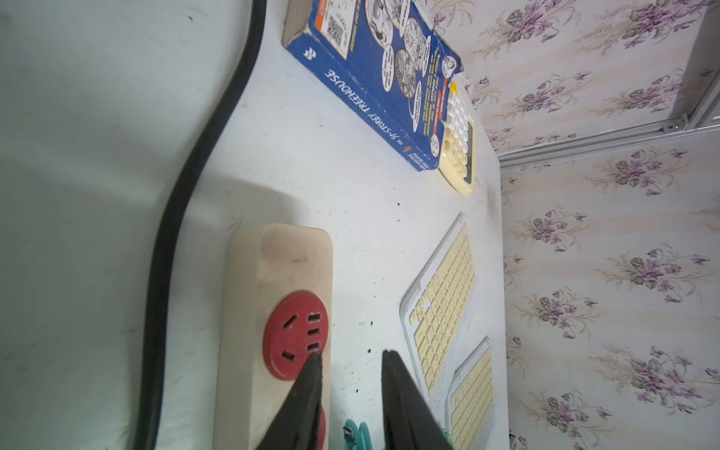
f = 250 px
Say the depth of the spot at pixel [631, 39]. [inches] 17.7 inches.
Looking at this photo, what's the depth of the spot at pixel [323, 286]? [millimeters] 132 millimeters.
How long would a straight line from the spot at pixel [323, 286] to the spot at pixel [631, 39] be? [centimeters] 68.7 centimeters.
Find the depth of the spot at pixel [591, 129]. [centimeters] 66.1 centimeters.
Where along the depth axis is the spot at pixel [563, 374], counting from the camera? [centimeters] 63.2 centimeters.
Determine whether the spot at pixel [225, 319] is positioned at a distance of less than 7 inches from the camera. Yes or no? Yes.
